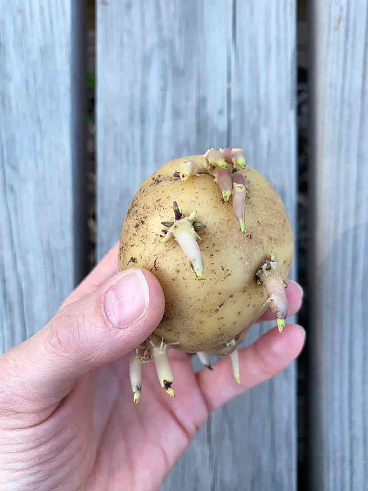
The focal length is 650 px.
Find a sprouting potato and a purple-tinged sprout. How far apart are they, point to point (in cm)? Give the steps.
Sprouting potato: at (206, 256), depth ≈ 20.2 cm
Purple-tinged sprout: at (274, 289), depth ≈ 19.8 cm
Difference across the image ≈ 2.3 cm
Depth difference = 20.2 - 19.8 = 0.4 cm
Distance = sqrt(difference across the image^2 + depth difference^2) = sqrt(2.3^2 + 0.4^2) = 2.3 cm
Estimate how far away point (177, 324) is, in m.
0.213
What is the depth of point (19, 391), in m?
0.210
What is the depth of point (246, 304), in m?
0.212
